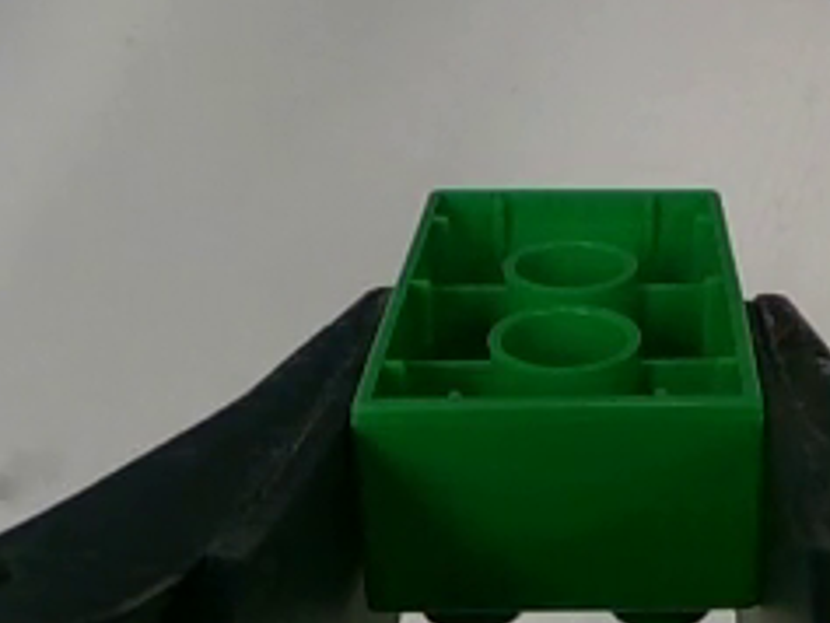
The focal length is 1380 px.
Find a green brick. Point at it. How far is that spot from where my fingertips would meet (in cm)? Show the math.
Where the fingertips would meet: pixel (565, 327), depth ≈ 14.9 cm
Green brick: pixel (555, 414), depth ≈ 10.5 cm
Forward = object depth − fingertip depth = 10.5 − 14.9 = -4.4 cm
Right of the fingertips ≈ 0.1 cm
Down from the fingertips ≈ 0.2 cm
Straight-line distance = √(forward² + right² + down²) = √((-4.4)² + 0.1² + 0.2²) = 4.4 cm
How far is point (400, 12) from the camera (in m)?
0.439
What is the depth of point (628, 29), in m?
0.430
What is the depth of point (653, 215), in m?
0.143
